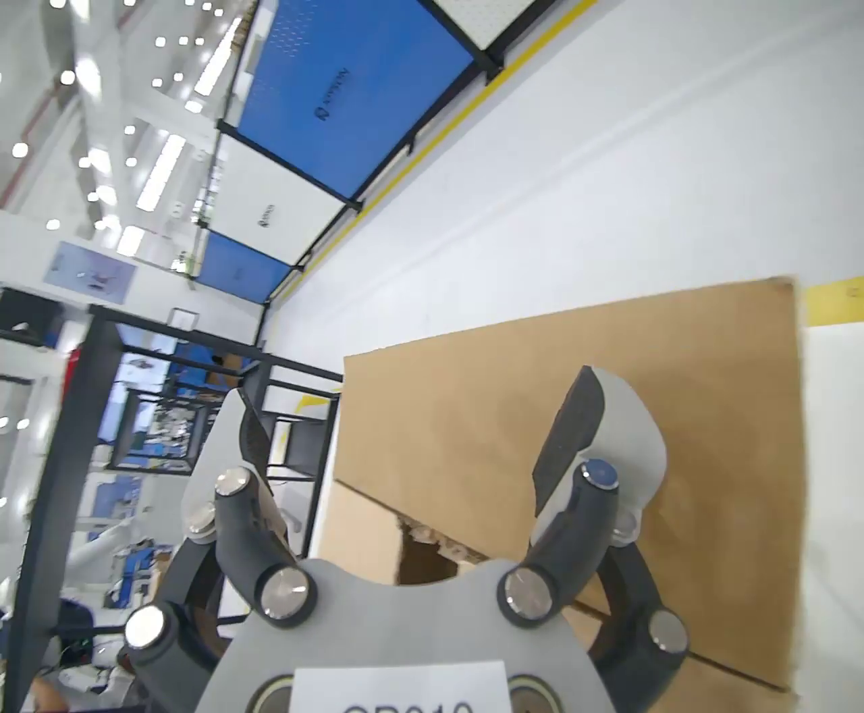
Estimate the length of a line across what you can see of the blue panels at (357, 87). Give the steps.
Real size: about 93.4 cm
Endpoints: (268, 34), (420, 124)
Size in the image = sqrt((420 - 268)^2 + (124 - 34)^2) = 177 px
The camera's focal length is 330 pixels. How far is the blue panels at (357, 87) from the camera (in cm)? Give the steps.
Distance = focal length * real size / size in the image = 330 * 93.4 / 177 = 174.1 cm
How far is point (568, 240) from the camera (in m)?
1.073
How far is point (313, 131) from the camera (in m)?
2.092
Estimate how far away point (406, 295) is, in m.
1.757
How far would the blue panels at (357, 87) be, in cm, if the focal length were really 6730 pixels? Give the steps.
Distance = focal length * real size / size in the image = 6730 * 93.4 / 177 = 3551.3 cm
